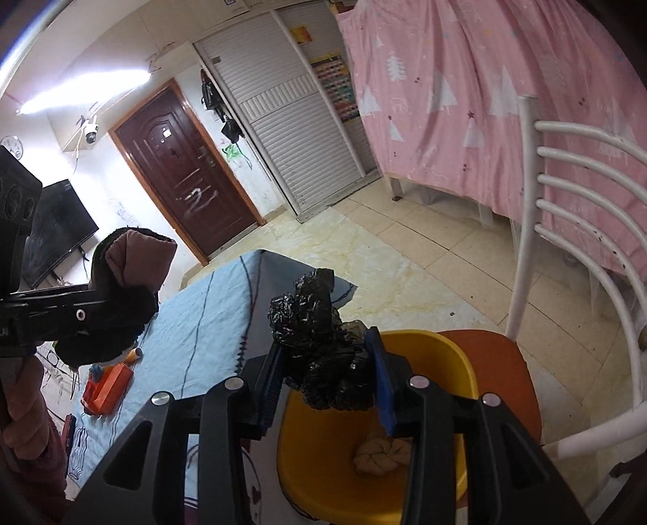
Depth to pixel <207, 122>, please. Round it. Tell me briefly.

Pixel <207, 122> has a depth from the camera of 78 inches.

When you look at this picture and think about how far things are from the camera, which would you say is nearer, the crumpled black plastic bag @ <320, 343> or pixel <347, 75>? Use a full sentence.

Of the crumpled black plastic bag @ <320, 343> and pixel <347, 75>, the camera is closer to the crumpled black plastic bag @ <320, 343>.

How far is the crumpled black plastic bag @ <320, 343> to pixel <207, 122>? Round it. Use a full sentence.

Measured in 3D, the distance from the crumpled black plastic bag @ <320, 343> to pixel <207, 122> is 108 inches.

How far is pixel <347, 75> to the yellow bin @ <440, 355>? Round it. Tell me briefly.

From pixel <347, 75> to the yellow bin @ <440, 355> it is 97 inches.

Need the closer of the beige twisted wad @ <380, 454> and the yellow bin @ <440, 355> to the camera. Use a full sentence.

Of the yellow bin @ <440, 355> and the beige twisted wad @ <380, 454>, the one nearer the lens is the yellow bin.

So how much further back is the orange chair seat @ <501, 363> than pixel <162, 274>, then? Round it. Use a full sentence.

Taking pixel <162, 274> as the reference, the orange chair seat @ <501, 363> is farther away by 10 inches.

